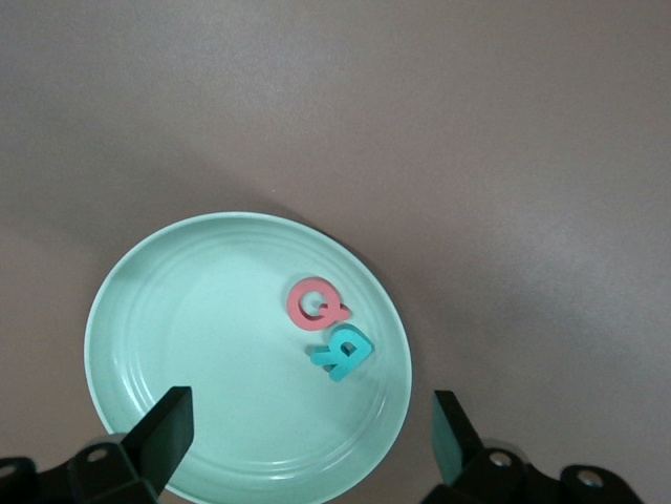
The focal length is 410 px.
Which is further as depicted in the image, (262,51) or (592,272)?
(592,272)

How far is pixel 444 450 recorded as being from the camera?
13.2 centimetres

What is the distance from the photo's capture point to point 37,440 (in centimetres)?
29.1

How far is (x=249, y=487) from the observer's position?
0.272 m

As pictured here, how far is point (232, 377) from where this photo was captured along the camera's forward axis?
10.58 inches

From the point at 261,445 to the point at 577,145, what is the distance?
0.904 ft

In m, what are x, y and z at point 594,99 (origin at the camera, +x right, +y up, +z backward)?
(0.145, 0.089, -0.227)

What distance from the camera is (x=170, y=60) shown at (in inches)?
9.05

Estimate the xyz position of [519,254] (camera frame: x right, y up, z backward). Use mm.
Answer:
(111, 1, -249)

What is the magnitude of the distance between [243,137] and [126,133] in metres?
0.071

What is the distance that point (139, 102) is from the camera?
236 millimetres

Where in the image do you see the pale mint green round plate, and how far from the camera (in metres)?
(190,316), 0.261 metres

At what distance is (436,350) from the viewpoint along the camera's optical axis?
265 millimetres

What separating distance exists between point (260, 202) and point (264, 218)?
0.030 m

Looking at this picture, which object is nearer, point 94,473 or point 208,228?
point 94,473

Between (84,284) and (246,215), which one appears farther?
(84,284)

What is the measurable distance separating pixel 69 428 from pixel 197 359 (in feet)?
0.379

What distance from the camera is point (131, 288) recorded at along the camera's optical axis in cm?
24.7
